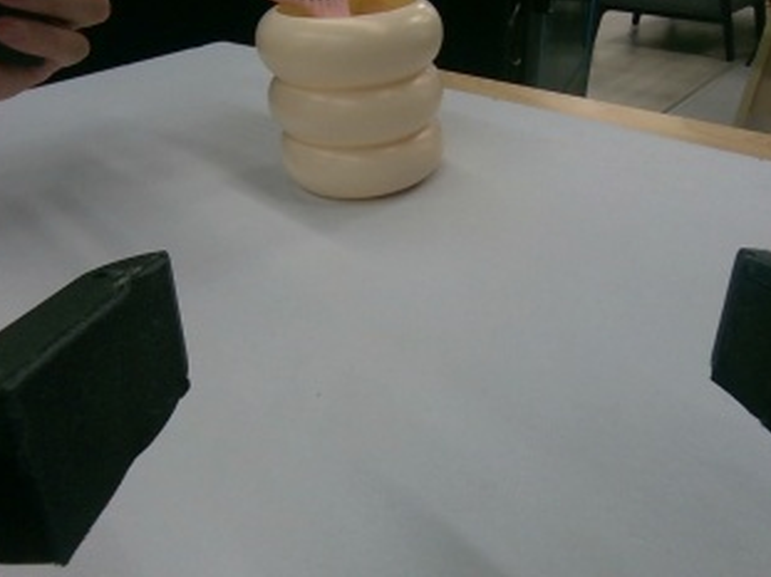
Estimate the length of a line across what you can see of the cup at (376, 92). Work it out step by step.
True span ~ 9.6 cm
Endpoints: (272, 109), (441, 82)
Span in the image = sqrt((441 - 272)**2 + (109 - 82)**2) = 171 px
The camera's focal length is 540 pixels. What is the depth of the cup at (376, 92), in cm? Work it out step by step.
Distance from the camera = focal length * true span / span in the image = 540 * 9.6 / 171 = 30.3 cm
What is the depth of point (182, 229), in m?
0.301
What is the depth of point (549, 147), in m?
0.368
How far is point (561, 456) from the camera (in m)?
0.173
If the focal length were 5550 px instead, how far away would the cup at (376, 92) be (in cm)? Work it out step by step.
Distance from the camera = focal length * true span / span in the image = 5550 * 9.6 / 171 = 311.6 cm
